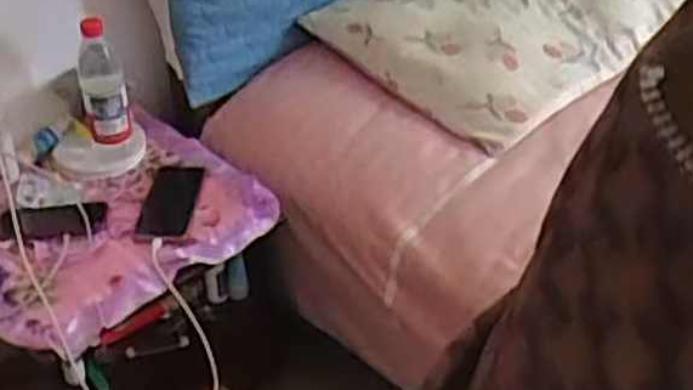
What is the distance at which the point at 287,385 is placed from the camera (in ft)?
4.93

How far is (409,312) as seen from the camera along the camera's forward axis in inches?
49.23

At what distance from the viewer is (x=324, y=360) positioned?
152.1 cm

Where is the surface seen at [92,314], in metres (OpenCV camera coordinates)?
(-0.318, 0.150, 1.126)

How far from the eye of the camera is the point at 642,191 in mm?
220

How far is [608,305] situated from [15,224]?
1.17 m

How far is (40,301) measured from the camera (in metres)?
1.14

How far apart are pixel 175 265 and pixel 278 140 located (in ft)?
0.99

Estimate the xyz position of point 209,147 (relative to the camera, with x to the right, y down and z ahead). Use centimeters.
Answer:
(-21.8, -7.5, 144.0)

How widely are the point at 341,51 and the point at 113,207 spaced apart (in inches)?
20.36

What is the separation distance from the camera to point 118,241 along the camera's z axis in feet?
4.07

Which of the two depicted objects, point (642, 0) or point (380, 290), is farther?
point (642, 0)

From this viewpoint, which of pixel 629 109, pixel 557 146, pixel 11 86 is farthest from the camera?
pixel 557 146

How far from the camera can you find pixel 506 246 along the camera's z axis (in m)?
1.30

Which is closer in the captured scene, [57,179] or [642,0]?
[57,179]

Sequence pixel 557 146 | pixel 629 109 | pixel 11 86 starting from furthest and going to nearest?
1. pixel 557 146
2. pixel 11 86
3. pixel 629 109

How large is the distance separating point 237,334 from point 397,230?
328 millimetres

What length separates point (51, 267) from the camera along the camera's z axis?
1192mm

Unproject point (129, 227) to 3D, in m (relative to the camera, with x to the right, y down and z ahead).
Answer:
(-0.305, 0.046, 1.266)

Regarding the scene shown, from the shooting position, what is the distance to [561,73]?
4.767ft

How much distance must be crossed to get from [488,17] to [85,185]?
69.8 centimetres

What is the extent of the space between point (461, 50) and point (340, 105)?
0.695 feet

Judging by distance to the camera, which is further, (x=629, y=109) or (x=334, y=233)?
(x=334, y=233)
